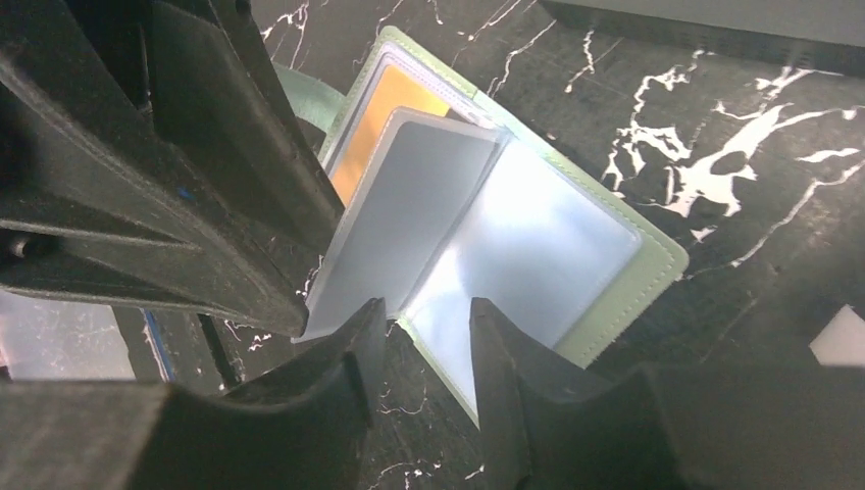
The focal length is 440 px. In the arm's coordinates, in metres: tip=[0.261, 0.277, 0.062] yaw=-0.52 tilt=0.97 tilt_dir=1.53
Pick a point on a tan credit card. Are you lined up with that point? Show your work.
Tan credit card: pixel (398, 92)
Spot straight below the gripper: (458, 289)
Error right in the picture ≈ -0.025 m
Error up in the picture ≈ 0.080 m
Picture right, in the arm's axes = (cos(yaw), sin(yaw)) = (cos(-0.52), sin(-0.52)) = (0.868, -0.497)
Picture up, in the arm's axes = (-sin(yaw), cos(yaw)) = (0.497, 0.868)
Move = error right · picture right + error up · picture up = -0.025 · (0.868, -0.497) + 0.080 · (0.497, 0.868) = (0.018, 0.082) m
New position = tip + move = (0.261, 0.277) + (0.018, 0.082) = (0.279, 0.359) m
Distance to move = √(0.018² + 0.082²) = 0.084 m
Lined up (within 0.02 m)? 0.084 ≥ 0.02, so no
